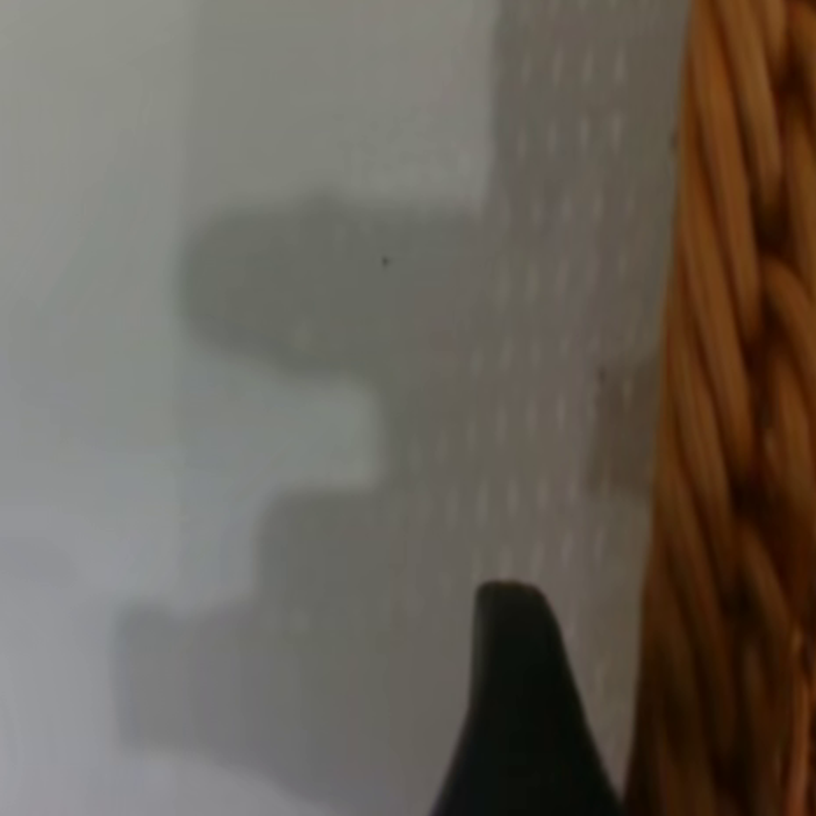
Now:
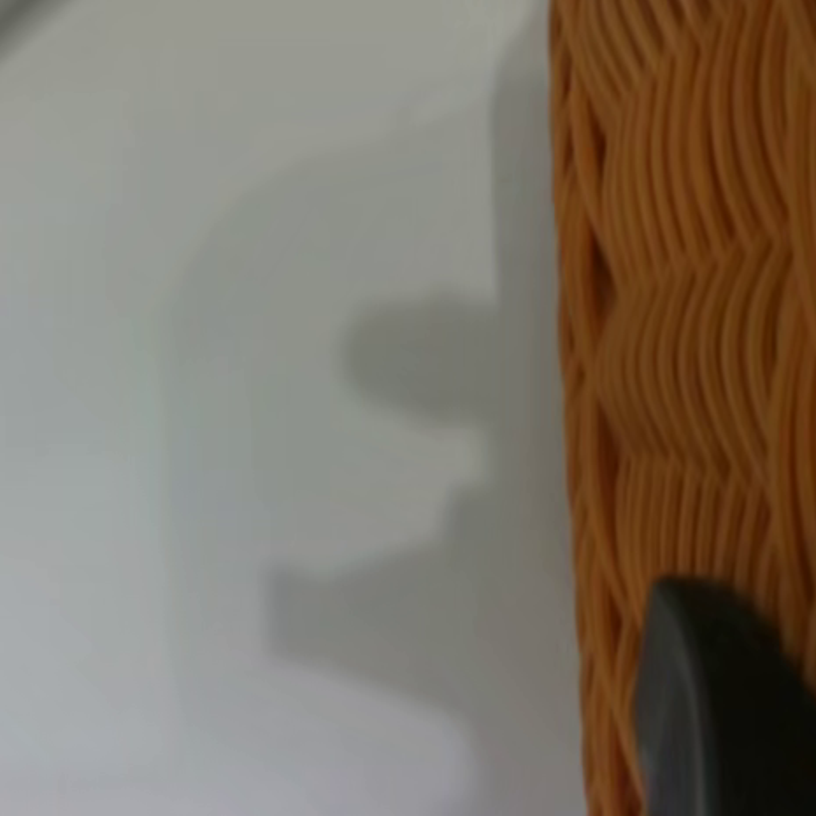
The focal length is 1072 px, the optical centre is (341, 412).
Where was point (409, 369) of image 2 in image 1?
[383, 201]
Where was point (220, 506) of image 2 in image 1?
[64, 314]
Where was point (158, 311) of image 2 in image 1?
[50, 12]
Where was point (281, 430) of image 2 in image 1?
[181, 234]
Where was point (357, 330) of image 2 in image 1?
[326, 125]
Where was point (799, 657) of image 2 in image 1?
on the gripper
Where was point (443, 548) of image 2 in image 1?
[357, 456]
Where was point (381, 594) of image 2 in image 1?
[256, 495]
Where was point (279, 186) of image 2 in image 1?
out of view
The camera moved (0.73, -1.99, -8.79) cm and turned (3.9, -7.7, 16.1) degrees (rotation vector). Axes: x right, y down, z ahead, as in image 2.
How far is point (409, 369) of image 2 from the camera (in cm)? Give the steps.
Same point in image 1: (383, 201)
Lens distortion: small
With the camera's turn undone = (383, 201) rotated by (-3.9, 7.7, -16.1) degrees = (475, 250)
Parallax in y = 250 − 369 = -119 px
Pixels from centre = 250 − 412 = -162 px
Depth = (focal length × move down − pixels from centre × move ahead) ÷ parallax = (1072 × (-1.99) − (-162) × (-8.79)) ÷ (-119) = (-2133.28 − 1423.98) ÷ (-119) = -3557.26 ÷ (-119) = 29.9 cm
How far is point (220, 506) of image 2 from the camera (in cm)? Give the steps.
Same point in image 1: (64, 314)
Lens distortion: small
With the camera's turn undone = (64, 314) rotated by (-3.9, 7.7, -16.1) degrees = (206, 447)
Parallax in y = 447 − 506 = -59 px
Pixels from centre = 447 − 412 = 35 px
Depth = (focal length × move down − pixels from centre × move ahead) ÷ parallax = (1072 × (-1.99) − 35 × (-8.79)) ÷ (-59) = (-2133.28 − (-307.65)) ÷ (-59) = -1825.63 ÷ (-59) = 30.9 cm
